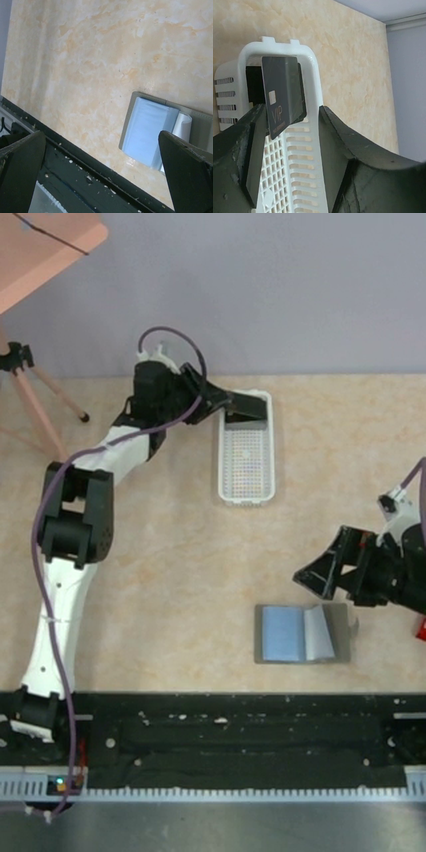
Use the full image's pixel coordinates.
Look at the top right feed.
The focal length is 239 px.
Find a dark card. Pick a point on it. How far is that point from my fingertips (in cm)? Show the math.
Where the fingertips would meet: pixel (290, 112), depth ≈ 14.9 cm
Dark card: pixel (282, 89), depth ≈ 17.7 cm
Forward = object depth - fingertip depth = 17.7 - 14.9 = 2.8 cm
Right of the fingertips ≈ -0.6 cm
Down from the fingertips ≈ -1.3 cm
Straight-line distance = sqrt(forward^2 + right^2 + down^2) = sqrt(2.8^2 + (-0.6)^2 + (-1.3)^2) = 3.1 cm
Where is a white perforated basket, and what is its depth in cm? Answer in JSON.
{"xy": [312, 67], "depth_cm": 23.1}
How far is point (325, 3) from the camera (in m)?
0.36
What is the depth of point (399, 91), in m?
0.70
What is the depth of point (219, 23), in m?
0.19
